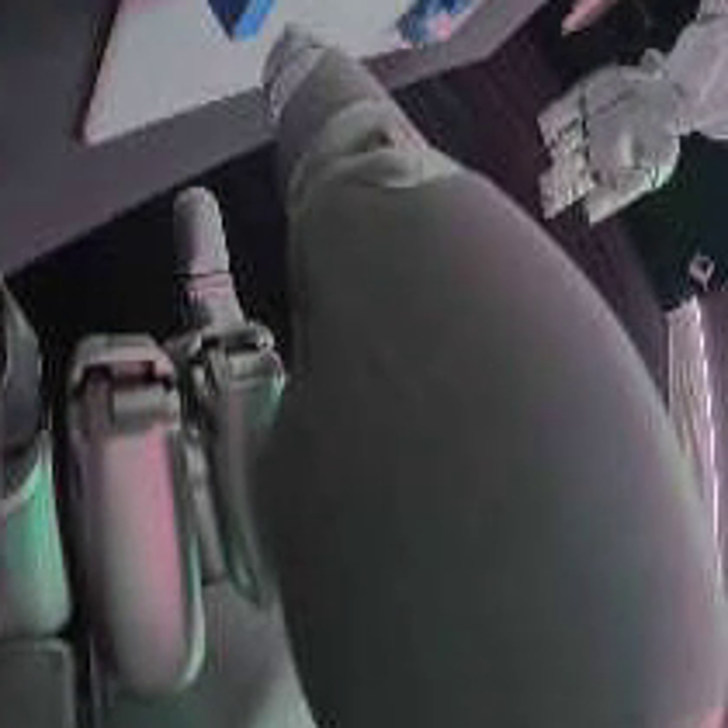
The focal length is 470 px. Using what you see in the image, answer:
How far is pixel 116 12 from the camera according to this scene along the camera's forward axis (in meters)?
0.117

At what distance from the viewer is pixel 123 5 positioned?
0.112m

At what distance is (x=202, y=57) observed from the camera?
16.7cm

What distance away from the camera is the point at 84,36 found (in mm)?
117

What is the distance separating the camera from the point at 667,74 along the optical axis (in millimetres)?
346

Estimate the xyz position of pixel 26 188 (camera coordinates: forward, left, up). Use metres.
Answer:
(0.161, 0.145, 0.057)

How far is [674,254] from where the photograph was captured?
2.752 meters

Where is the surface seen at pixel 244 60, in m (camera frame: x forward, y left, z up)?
(0.193, 0.055, 0.112)

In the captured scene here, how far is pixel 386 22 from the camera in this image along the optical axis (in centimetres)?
27.4

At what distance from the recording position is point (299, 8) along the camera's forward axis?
18.4cm

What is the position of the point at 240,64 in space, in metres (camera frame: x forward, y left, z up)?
(0.193, 0.056, 0.111)

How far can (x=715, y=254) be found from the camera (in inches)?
102.59
